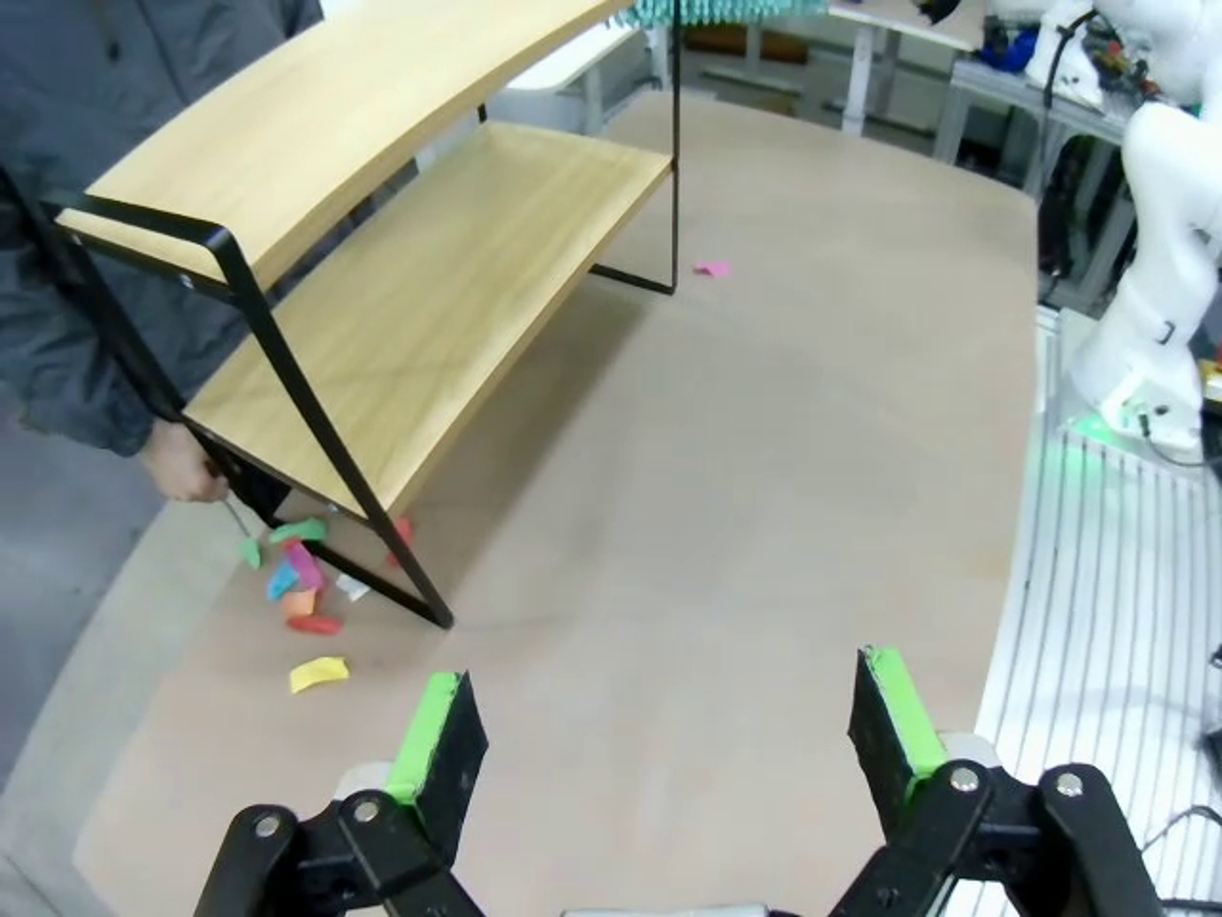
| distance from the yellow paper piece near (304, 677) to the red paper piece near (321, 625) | 1.8 inches |
